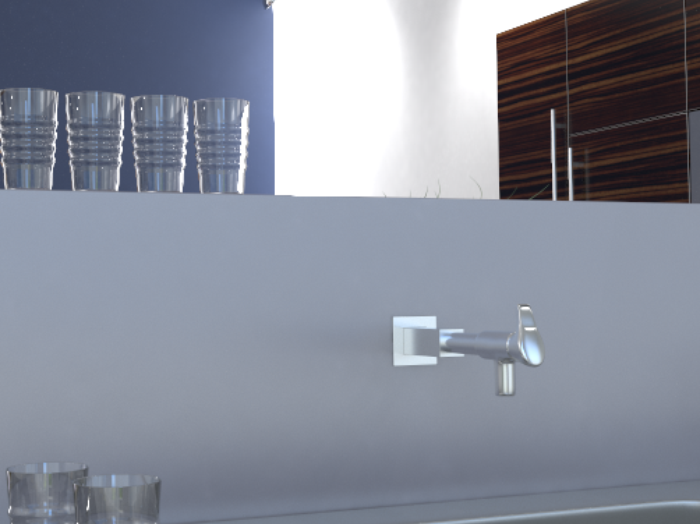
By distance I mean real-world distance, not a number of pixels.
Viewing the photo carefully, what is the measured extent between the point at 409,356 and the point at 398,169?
5.92 m

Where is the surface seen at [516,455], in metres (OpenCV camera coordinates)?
(0.22, 0.25, 1.65)

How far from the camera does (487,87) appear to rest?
6.57 m

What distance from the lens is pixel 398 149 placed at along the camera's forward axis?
7.46 metres

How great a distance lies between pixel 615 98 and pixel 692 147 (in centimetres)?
55

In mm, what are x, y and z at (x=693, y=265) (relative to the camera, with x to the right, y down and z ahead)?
(486, 5, 1792)

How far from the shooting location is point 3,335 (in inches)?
53.8

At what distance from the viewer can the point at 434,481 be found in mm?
1599

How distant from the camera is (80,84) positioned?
7.85 m

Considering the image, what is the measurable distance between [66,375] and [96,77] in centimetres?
676

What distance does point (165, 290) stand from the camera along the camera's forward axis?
1449mm

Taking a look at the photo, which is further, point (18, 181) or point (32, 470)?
point (18, 181)

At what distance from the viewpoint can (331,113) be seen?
831 centimetres

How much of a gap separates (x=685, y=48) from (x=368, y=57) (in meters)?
2.99

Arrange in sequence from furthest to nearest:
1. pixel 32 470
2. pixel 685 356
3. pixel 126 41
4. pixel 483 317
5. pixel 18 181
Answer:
pixel 126 41 > pixel 685 356 > pixel 483 317 > pixel 18 181 > pixel 32 470

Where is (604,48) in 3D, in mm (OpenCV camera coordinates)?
(1130, -954, 5585)

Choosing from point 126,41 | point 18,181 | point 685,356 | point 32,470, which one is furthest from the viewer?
point 126,41

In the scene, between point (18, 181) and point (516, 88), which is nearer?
point (18, 181)

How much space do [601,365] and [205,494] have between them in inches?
23.2

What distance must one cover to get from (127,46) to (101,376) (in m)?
6.86

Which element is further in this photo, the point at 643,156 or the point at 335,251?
the point at 643,156

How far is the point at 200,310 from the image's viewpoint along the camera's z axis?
147 centimetres

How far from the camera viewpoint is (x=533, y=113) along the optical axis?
20.0 ft
